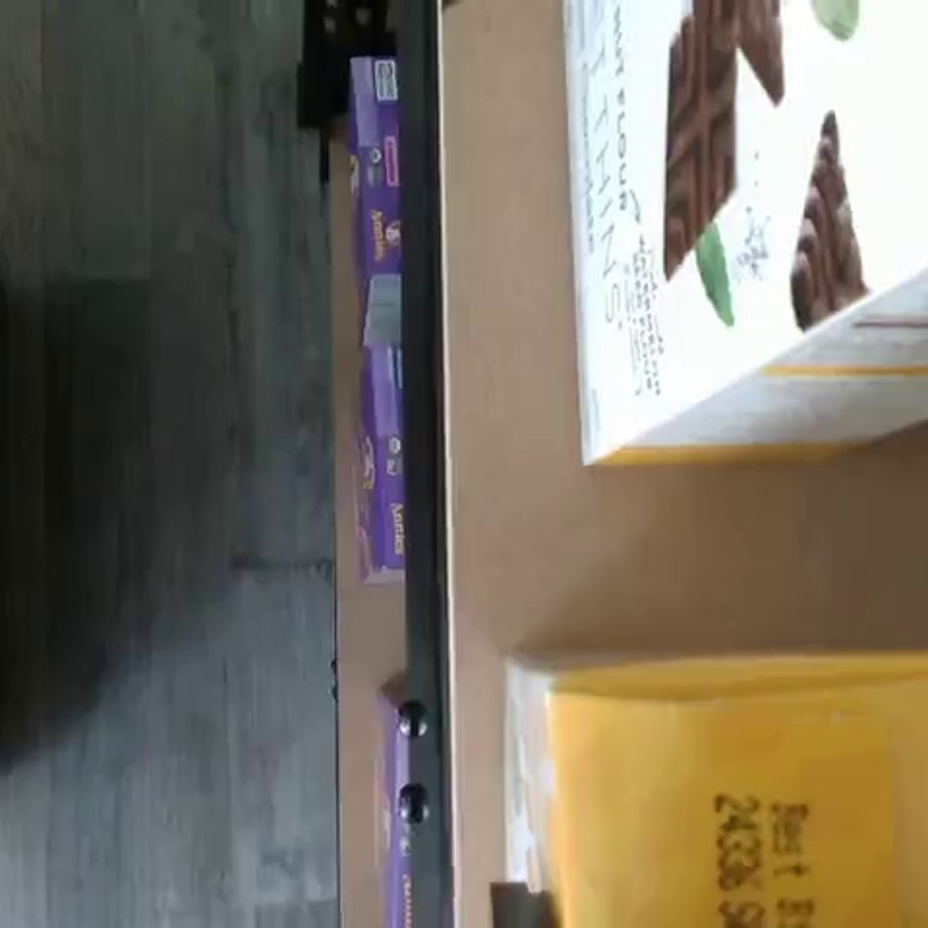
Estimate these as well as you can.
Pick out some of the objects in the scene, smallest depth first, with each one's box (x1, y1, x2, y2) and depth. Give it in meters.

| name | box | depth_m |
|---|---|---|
| purple box | [381, 690, 412, 928] | 0.690 |
| purple box | [358, 346, 406, 582] | 0.716 |
| purple box | [348, 58, 402, 344] | 0.733 |

